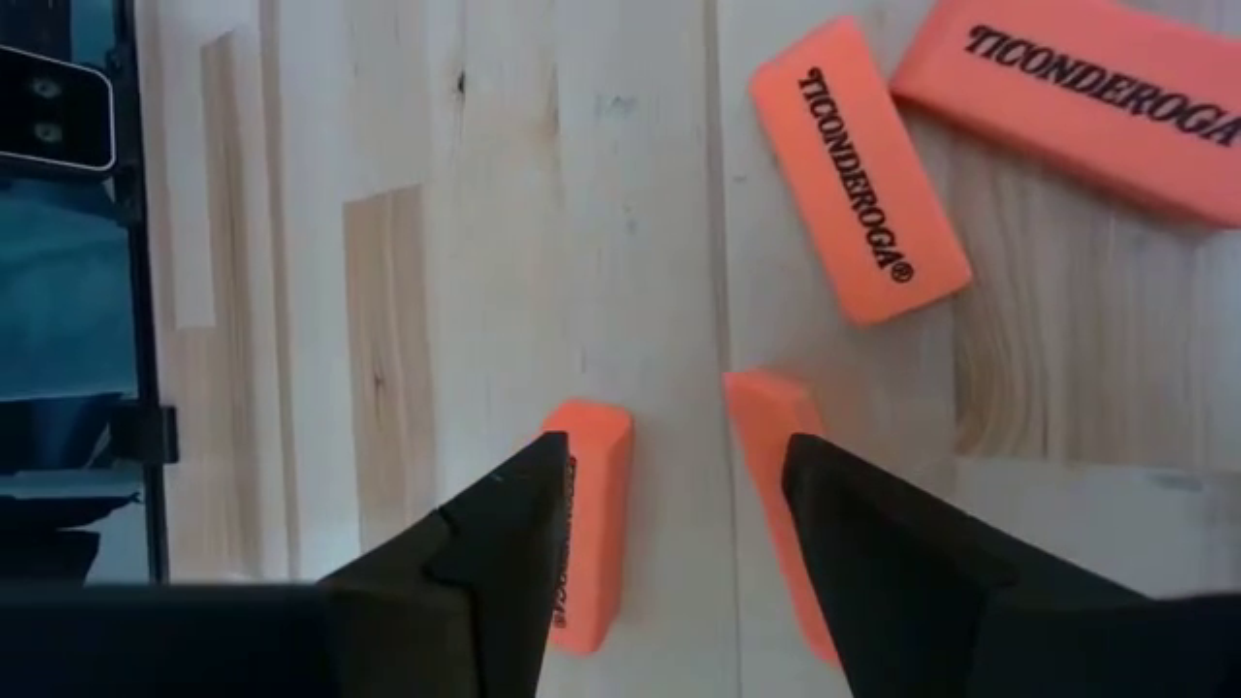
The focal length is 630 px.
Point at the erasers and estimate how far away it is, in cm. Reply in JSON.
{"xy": [859, 165], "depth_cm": 11.3}
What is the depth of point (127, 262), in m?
0.290
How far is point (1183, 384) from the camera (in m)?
0.098
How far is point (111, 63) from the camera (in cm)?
27.1
